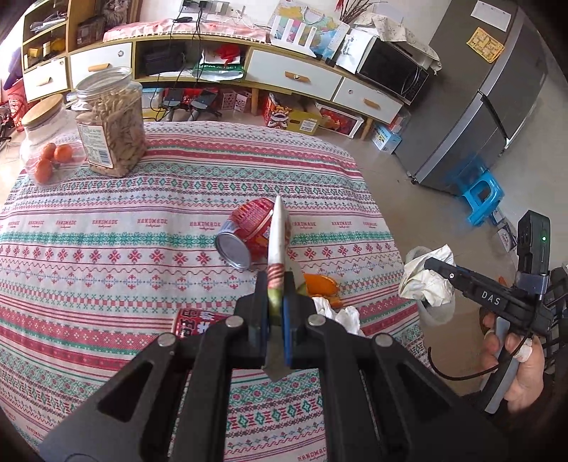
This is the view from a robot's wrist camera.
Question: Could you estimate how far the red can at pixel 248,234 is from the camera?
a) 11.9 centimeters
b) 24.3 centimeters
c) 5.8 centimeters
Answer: b)

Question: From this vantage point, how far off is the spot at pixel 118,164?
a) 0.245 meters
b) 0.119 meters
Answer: a)

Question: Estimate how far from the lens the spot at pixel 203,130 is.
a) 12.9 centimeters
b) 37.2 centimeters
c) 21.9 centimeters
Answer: b)

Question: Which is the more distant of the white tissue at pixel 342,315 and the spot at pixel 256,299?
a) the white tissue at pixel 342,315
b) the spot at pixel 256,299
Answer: a)

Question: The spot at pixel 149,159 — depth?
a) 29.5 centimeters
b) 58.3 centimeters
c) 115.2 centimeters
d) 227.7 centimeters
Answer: a)

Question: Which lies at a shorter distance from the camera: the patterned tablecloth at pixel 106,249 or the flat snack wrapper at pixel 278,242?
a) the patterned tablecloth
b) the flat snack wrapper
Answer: b)

